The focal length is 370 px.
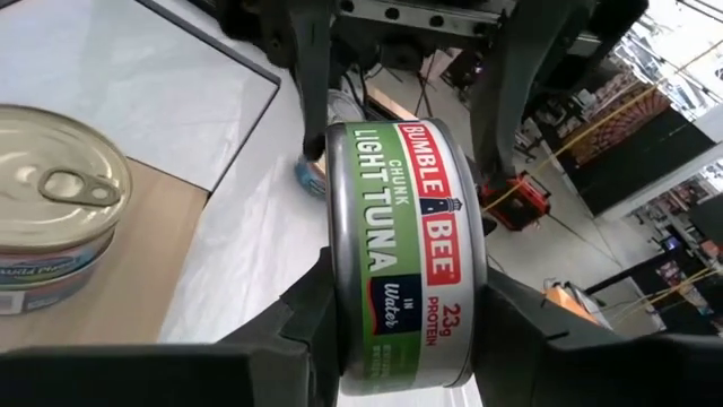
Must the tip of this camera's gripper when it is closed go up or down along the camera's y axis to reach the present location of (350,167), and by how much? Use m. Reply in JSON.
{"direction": "up", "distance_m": 0.028}

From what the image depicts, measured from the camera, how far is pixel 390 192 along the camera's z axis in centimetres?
8.7

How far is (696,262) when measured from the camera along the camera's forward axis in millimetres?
2408

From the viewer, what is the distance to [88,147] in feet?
0.679

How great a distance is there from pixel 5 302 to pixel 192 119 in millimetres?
307

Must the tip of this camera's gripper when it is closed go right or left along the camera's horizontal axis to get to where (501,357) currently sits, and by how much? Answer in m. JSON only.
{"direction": "right", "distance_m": 0.018}

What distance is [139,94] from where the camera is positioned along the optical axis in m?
0.423

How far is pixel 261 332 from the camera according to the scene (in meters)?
0.061

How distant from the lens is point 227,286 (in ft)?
1.139

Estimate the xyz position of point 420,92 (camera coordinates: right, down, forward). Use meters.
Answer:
(0.578, -1.186, 3.859)

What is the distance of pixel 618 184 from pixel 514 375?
622.7cm

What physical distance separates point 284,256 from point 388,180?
344 mm

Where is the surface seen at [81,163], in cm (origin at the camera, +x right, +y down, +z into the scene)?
(-15.7, -2.3, 20.0)

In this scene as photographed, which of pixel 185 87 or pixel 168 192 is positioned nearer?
pixel 168 192

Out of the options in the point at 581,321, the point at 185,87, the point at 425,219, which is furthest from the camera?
the point at 185,87

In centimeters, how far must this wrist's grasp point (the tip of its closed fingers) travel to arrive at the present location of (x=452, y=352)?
2.9

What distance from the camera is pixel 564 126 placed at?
4770mm

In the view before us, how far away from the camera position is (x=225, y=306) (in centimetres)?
33.4

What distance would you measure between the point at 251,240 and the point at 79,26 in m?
0.330

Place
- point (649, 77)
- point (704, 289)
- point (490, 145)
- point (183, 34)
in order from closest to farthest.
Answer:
point (490, 145) < point (183, 34) < point (704, 289) < point (649, 77)

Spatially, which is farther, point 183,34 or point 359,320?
point 183,34

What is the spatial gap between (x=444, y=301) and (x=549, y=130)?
544.4 centimetres

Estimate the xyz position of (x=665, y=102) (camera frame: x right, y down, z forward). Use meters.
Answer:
(4.079, -1.391, 4.925)

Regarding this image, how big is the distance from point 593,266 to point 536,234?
3.525ft

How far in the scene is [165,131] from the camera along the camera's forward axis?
414 mm

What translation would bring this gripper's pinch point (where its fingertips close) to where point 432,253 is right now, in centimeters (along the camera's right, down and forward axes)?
(0.4, -0.7, -2.6)

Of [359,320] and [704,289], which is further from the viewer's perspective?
[704,289]
